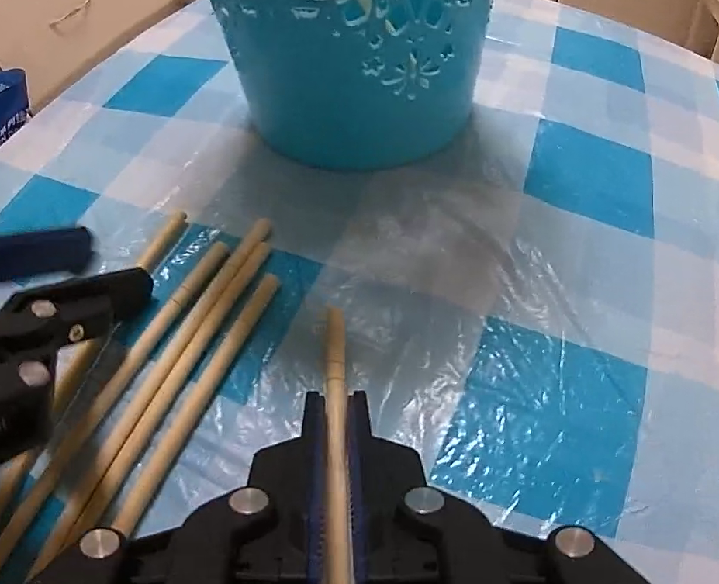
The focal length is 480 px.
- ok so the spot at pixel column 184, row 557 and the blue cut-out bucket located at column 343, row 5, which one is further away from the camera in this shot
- The blue cut-out bucket located at column 343, row 5, it's more distant.
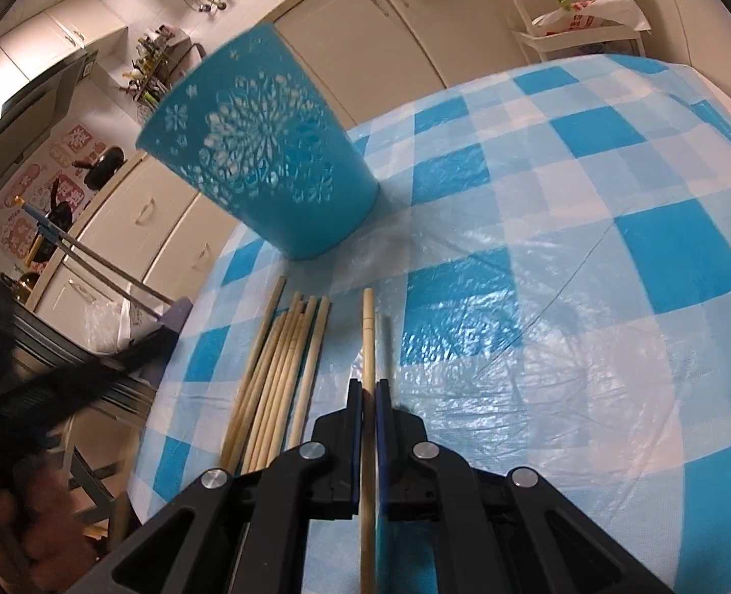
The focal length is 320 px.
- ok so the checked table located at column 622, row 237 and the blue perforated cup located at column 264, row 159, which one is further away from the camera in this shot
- The blue perforated cup, it's more distant.
